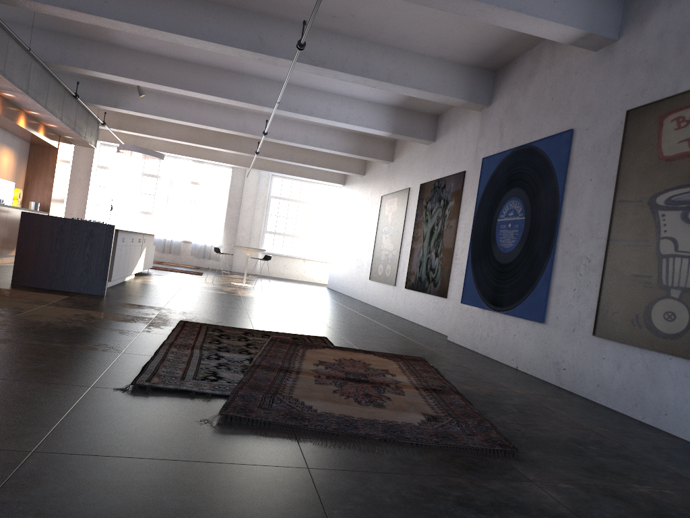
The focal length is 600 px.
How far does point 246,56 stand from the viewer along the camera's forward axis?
8.03 meters

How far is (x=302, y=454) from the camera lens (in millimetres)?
2796

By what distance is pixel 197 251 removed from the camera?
21.3 metres

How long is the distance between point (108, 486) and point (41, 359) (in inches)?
85.0

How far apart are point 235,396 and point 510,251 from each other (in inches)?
186

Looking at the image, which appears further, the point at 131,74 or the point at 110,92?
the point at 110,92

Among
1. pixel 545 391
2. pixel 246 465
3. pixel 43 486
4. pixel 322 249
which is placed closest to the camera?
pixel 43 486

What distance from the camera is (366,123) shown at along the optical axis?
11166mm

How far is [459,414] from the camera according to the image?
3.98 metres

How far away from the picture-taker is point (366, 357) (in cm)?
585

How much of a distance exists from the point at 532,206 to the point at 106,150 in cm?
1795

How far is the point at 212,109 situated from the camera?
13271mm

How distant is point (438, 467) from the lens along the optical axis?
9.49 feet

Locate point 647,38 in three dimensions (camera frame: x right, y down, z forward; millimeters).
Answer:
(2519, -2123, 5435)

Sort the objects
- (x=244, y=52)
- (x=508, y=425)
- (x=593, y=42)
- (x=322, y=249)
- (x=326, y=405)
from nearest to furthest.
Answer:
(x=326, y=405), (x=508, y=425), (x=593, y=42), (x=244, y=52), (x=322, y=249)

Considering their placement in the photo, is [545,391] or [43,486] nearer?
[43,486]

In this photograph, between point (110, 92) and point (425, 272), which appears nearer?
point (425, 272)

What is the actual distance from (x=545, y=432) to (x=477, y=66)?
6.09 metres

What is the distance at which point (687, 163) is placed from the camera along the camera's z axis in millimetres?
4713

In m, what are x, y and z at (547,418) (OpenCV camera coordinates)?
(1.31, 1.08, 4.40)

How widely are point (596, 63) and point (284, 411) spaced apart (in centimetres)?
494

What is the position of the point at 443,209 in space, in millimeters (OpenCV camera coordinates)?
(1283, -1106, 10545)

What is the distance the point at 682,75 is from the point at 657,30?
0.65 meters
